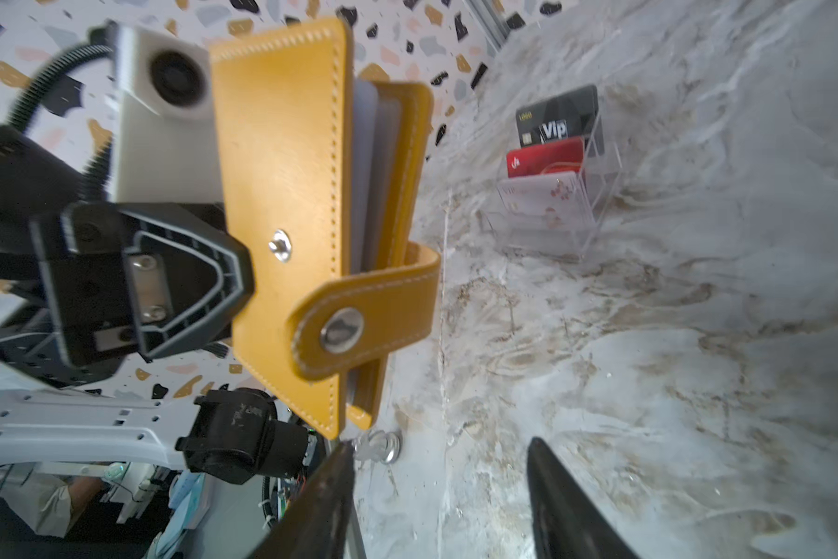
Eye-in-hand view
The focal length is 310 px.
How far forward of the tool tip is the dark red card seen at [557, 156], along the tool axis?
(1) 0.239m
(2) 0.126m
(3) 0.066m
1
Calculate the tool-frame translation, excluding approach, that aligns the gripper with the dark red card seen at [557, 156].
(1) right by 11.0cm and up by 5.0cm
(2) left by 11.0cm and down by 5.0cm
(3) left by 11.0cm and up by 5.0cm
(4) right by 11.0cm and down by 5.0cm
1
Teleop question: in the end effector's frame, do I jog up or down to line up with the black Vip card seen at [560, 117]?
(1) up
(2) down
1
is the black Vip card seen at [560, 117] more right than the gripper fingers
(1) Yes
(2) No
1
